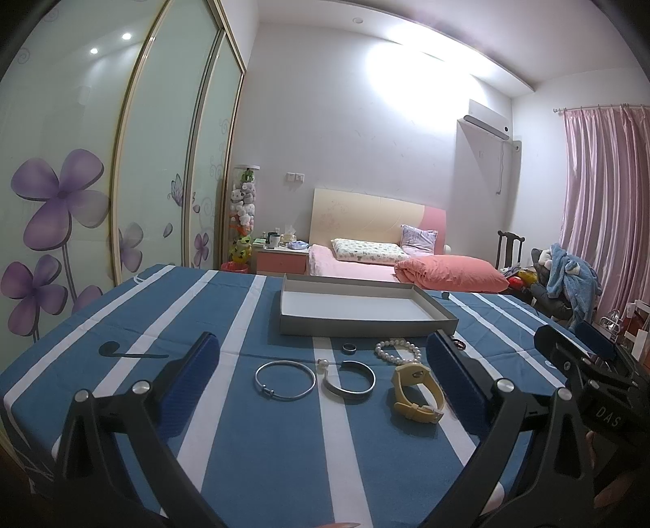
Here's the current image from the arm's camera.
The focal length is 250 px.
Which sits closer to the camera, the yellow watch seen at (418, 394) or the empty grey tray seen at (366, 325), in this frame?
The yellow watch.
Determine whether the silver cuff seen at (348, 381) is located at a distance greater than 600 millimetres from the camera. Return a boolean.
False
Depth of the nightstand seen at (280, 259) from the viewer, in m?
~2.129 metres.
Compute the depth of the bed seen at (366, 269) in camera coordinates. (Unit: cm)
~190.5 centimetres.
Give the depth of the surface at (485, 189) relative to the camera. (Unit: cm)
~253.8 centimetres.
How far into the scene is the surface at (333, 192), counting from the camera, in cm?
~232.3 centimetres.
